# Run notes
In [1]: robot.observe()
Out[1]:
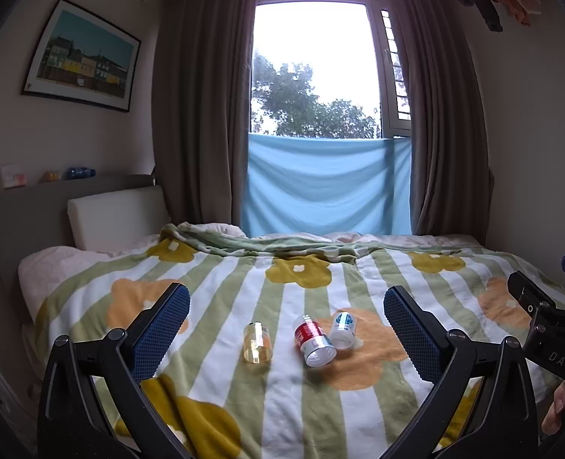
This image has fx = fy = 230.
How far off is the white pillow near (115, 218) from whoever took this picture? roughly 87 centimetres
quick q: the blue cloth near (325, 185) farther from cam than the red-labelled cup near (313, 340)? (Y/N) Y
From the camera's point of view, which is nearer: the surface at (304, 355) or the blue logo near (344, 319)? the surface at (304, 355)
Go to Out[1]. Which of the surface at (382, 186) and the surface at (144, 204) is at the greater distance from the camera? the surface at (382, 186)
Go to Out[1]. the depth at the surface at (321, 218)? roughly 143 centimetres
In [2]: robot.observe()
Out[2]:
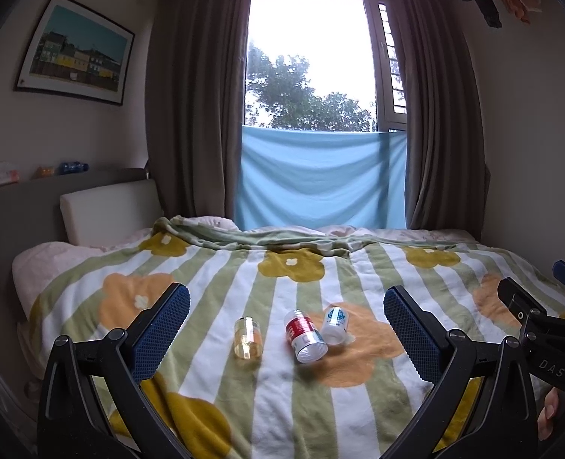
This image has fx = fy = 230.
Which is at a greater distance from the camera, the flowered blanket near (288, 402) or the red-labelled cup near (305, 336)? the red-labelled cup
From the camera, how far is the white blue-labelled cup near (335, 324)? roughly 46 centimetres
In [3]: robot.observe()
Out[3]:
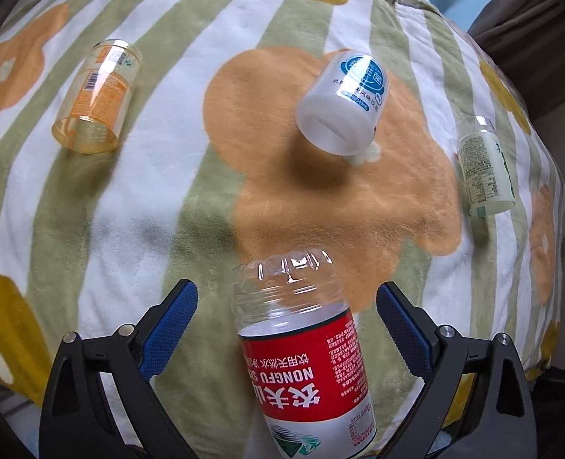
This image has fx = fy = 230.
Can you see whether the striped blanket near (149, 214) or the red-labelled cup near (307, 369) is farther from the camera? the striped blanket
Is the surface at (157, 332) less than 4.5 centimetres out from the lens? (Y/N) N
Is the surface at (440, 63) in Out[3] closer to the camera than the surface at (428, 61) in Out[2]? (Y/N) Y
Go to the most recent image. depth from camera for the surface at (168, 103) roughly 15 centimetres
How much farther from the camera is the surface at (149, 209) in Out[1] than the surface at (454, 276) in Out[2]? 51 centimetres
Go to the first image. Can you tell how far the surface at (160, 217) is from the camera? roughly 122 centimetres
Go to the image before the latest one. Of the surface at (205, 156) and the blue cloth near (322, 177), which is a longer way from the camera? the blue cloth near (322, 177)
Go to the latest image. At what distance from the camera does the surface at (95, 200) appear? roughly 12 centimetres
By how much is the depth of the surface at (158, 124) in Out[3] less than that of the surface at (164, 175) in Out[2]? 109 centimetres
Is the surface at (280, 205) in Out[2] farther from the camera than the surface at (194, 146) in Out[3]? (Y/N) Y
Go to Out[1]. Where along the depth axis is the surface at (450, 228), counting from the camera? roughly 118 centimetres
